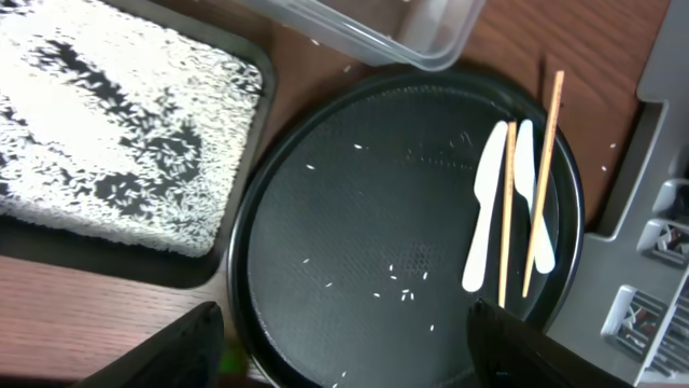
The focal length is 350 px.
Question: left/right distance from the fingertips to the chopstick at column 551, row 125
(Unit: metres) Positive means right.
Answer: 0.193

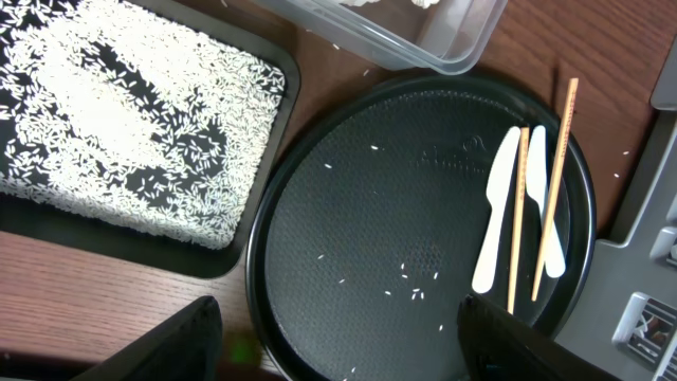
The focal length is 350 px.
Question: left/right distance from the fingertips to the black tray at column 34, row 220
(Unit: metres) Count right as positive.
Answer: -0.230

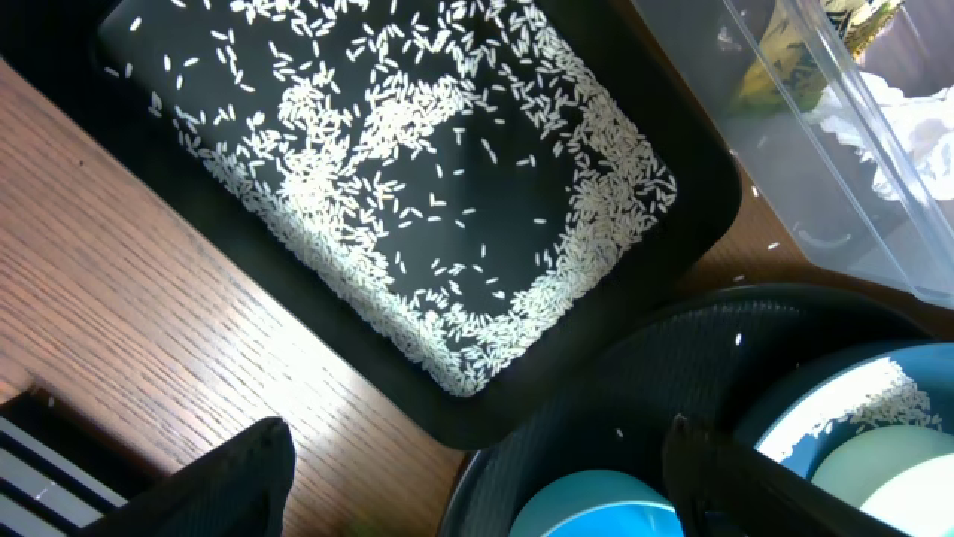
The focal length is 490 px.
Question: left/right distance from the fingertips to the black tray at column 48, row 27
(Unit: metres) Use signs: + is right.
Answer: -0.176

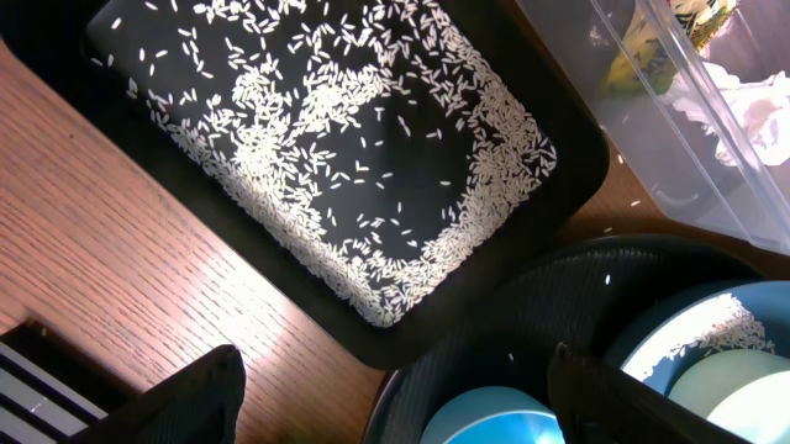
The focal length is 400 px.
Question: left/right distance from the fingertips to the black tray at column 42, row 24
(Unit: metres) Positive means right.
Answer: -0.176

